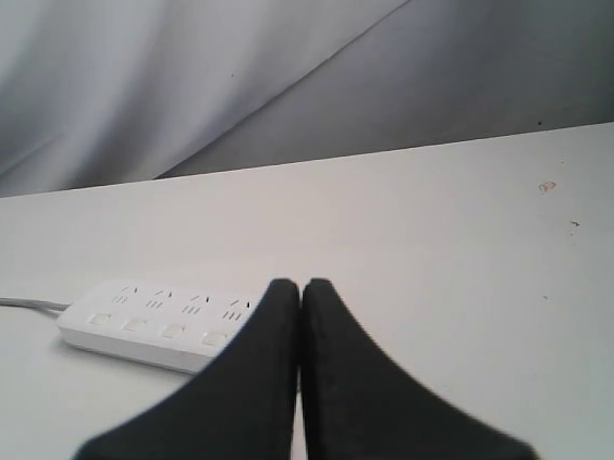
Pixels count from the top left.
Work out how far the surface at 457,287 is from the camera's viewpoint. Report lengths in inches. Round it. Answer in JSON.
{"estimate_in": 17}
From the camera, how far is the surface at 52,186 (inches)? Round it. Answer in JSON.
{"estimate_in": 44}
What distance separates the power strip at 151,325 from the camera (inches)? Round it. Answer in JSON.
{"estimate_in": 17}
